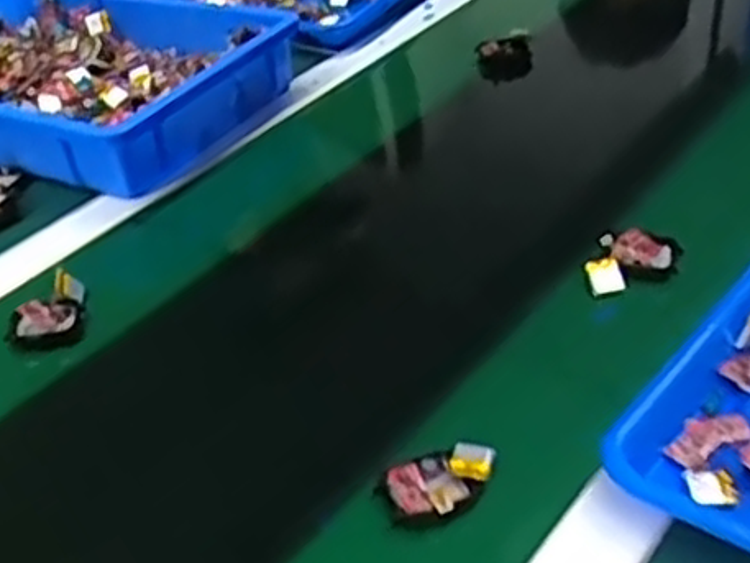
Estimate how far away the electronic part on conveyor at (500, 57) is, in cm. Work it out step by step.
Edges: (476, 57), (532, 57)
Physical size ≈ 5.3 cm
Size in the image = 532 − 476 = 56 px
Focal length ≈ 1020 px
Depth = focal length × physical size ÷ size in the image = 1020 × 5.3 ÷ 56 = 96.5 cm
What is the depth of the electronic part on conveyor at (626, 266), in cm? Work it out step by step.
Edges: (583, 272), (678, 244)
Physical size ≈ 6.3 cm
Size in the image = √((678 − 583)² + (272 − 244)²) = 99 px
Depth = focal length × physical size ÷ size in the image = 1020 × 6.3 ÷ 99 = 64.9 cm
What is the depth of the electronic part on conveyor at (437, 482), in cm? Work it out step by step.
Edges: (379, 491), (495, 450)
Physical size ≈ 6.1 cm
Size in the image = √((495 − 379)² + (491 − 450)²) = 123 px
Depth = focal length × physical size ÷ size in the image = 1020 × 6.1 ÷ 123 = 50.6 cm
